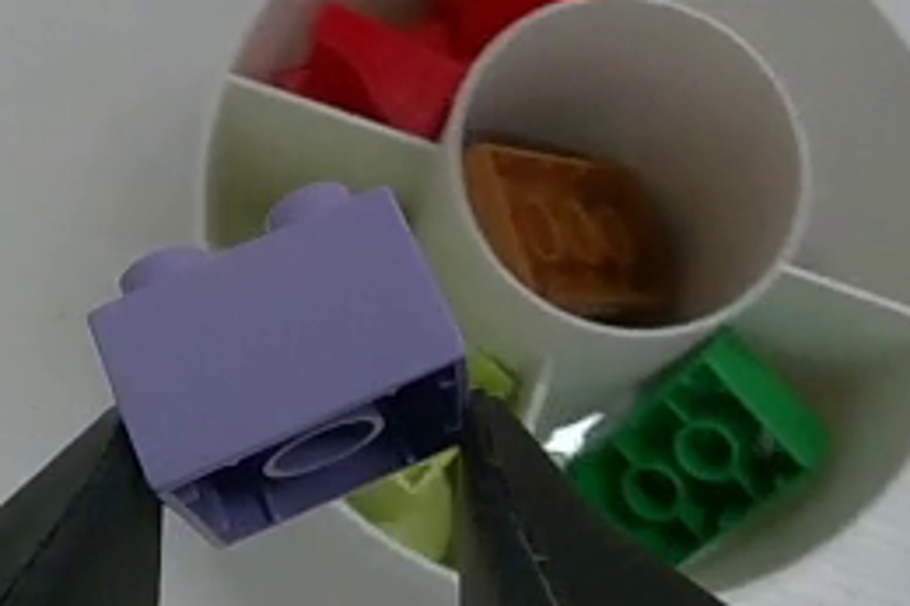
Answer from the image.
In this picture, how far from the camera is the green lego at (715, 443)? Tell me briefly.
About 11.3 in.
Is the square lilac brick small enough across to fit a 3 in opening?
yes
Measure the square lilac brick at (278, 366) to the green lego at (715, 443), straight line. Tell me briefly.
Straight line: 7.2 in.
